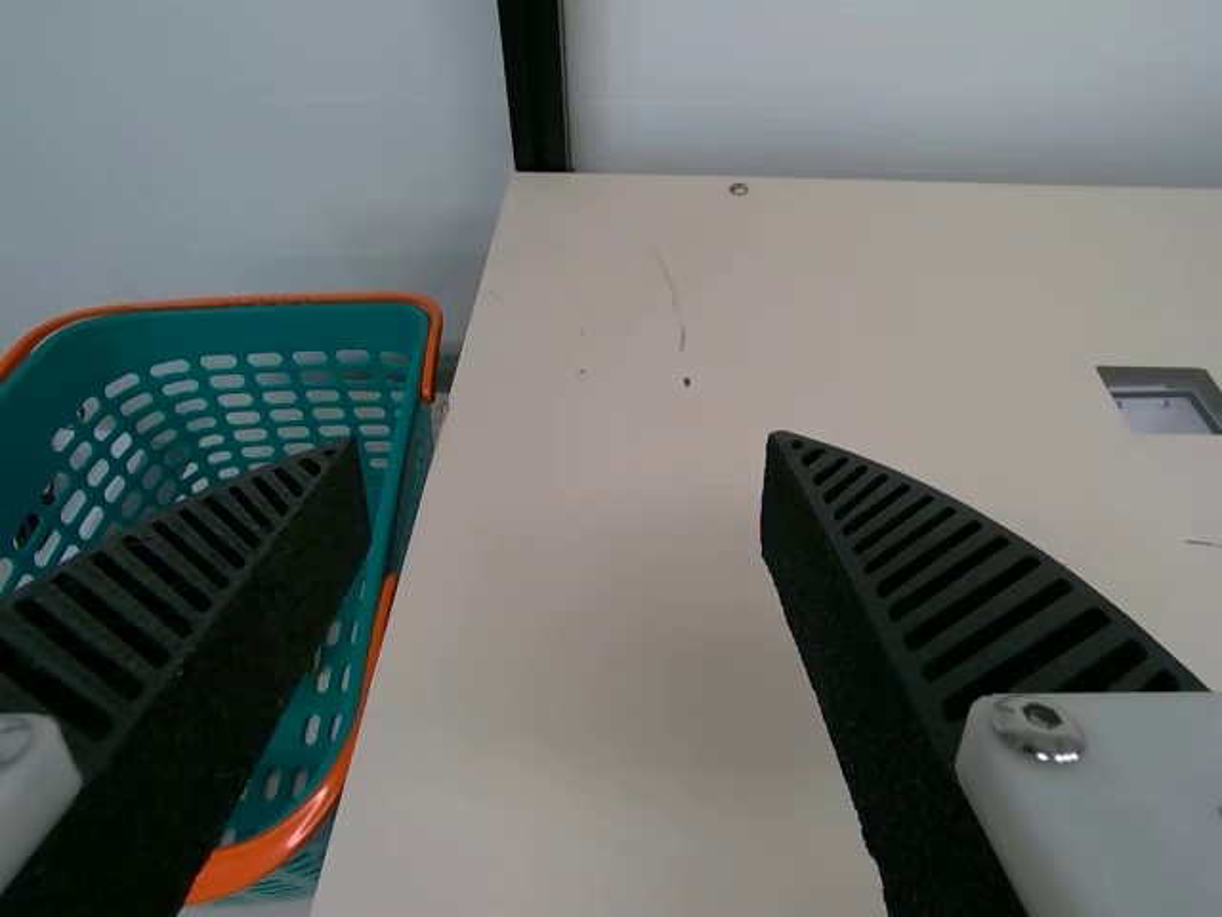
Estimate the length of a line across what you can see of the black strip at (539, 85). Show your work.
Real size ≈ 3.9 cm
Endpoints: (507, 87), (564, 84)
Apparent size = √((564 - 507)² + (87 - 84)²) = 57 px
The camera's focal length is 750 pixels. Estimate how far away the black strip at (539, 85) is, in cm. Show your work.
Distance from the camera = focal length × real size / apparent size = 750 × 3.9 / 57 = 51.3 cm
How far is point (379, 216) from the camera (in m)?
0.652
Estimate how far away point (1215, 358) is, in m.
0.412
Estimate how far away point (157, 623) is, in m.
0.084
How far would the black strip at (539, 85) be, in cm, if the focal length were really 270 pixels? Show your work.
Distance from the camera = focal length × real size / apparent size = 270 × 3.9 / 57 = 18.5 cm
